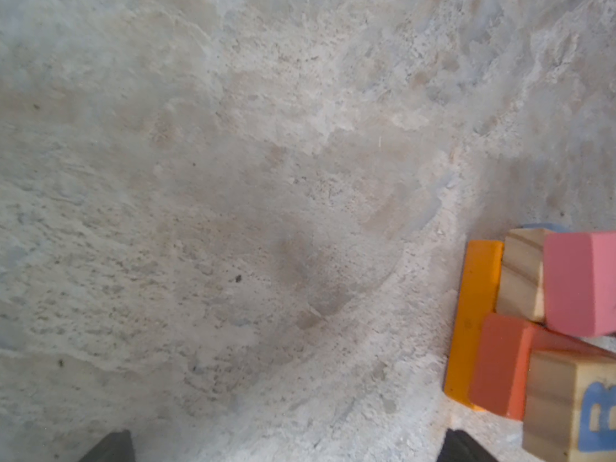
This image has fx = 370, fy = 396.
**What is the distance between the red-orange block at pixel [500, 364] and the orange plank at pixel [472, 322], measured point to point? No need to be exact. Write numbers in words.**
Nineteen millimetres.

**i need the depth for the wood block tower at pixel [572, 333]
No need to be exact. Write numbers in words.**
One hundred nineteen millimetres.

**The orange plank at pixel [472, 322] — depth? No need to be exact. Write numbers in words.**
One hundred forty-three millimetres.

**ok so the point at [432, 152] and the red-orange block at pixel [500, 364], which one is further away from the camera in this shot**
The point at [432, 152].

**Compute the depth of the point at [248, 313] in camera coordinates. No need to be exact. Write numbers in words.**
One hundred twelve millimetres.

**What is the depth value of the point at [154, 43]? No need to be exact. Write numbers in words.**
One hundred one millimetres.

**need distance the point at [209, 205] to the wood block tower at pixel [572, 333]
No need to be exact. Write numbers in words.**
One hundred seventeen millimetres.

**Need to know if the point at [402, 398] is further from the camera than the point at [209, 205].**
Yes.

